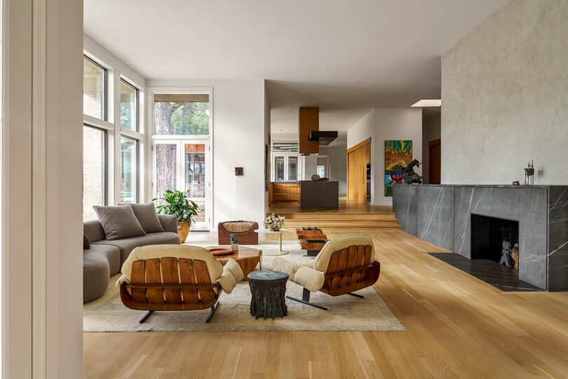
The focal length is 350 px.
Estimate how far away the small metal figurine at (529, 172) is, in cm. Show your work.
Edge pixels: (530, 160), (531, 184)
Physical size ~ 30.8 cm
Apparent size = sqrt((531 - 530)**2 + (184 - 160)**2) = 24 px
Depth = focal length * physical size / apparent size = 350 * 30.8 / 24 = 449.2 cm
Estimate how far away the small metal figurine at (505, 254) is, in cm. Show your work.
Edge pixels: (505, 240), (505, 266)
Physical size ~ 36.6 cm
Apparent size = 266 - 240 = 26 px
Depth = focal length * physical size / apparent size = 350 * 36.6 / 26 = 492.7 cm
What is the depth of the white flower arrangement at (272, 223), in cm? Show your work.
Edge pixels: (263, 222), (284, 222)
Physical size ~ 33.5 cm
Apparent size = 284 - 263 = 21 px
Depth = focal length * physical size / apparent size = 350 * 33.5 / 21 = 558.3 cm
